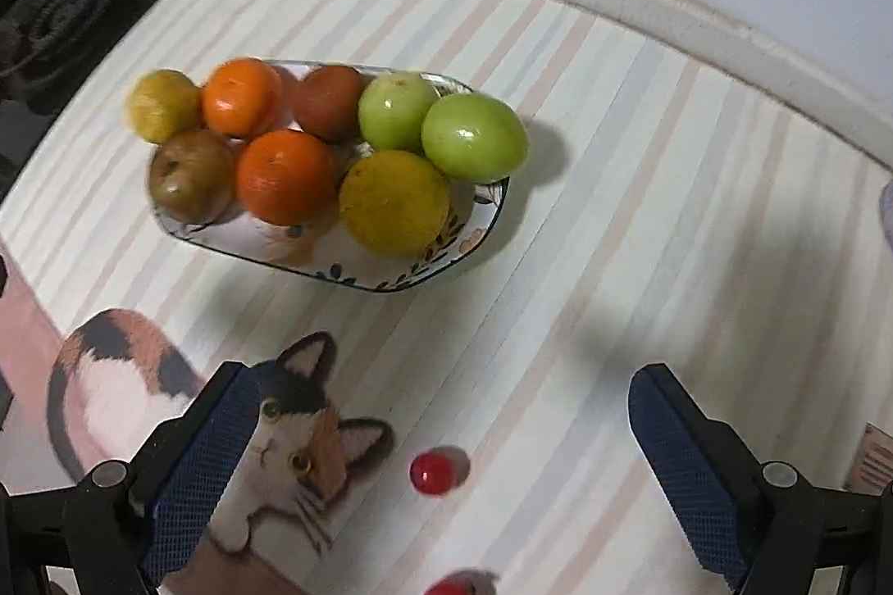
Q1. Find the true width of the green apple at (475, 137).
A1. 60 mm.

Q2. Which object, the floral plate or the green apple at (475, 137), has more distance to the camera?
A2. The floral plate.

